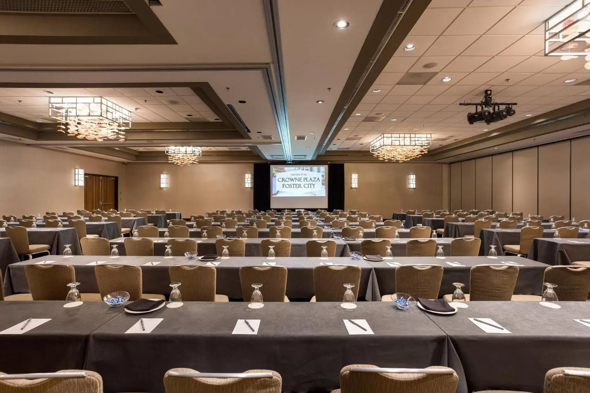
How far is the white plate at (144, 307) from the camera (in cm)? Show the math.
Opposite edges: (124, 306), (165, 304)
True span ≈ 28.1 cm
Span in the image = √((165 - 124)² + (306 - 304)²) = 41 px
Focal length ≈ 320 px
Depth = focal length × true span / span in the image = 320 × 28.1 / 41 = 219.3 cm
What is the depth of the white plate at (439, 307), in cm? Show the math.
Opposite edges: (417, 305), (457, 308)
True span ≈ 27.0 cm
Span in the image = √((457 - 417)² + (308 - 305)²) = 40 px
Depth = focal length × true span / span in the image = 320 × 27.0 / 40 = 216.0 cm
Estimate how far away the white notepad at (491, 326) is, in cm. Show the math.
Opposite edges: (467, 318), (510, 332)
True span ≈ 27.1 cm
Span in the image = √((510 - 467)² + (332 - 318)²) = 45 px
Depth = focal length × true span / span in the image = 320 × 27.1 / 45 = 192.7 cm
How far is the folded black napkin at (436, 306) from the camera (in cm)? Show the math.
Opposite edges: (417, 298), (455, 310)
True span ≈ 27.8 cm
Span in the image = √((455 - 417)² + (310 - 298)²) = 40 px
Depth = focal length × true span / span in the image = 320 × 27.8 / 40 = 222.4 cm
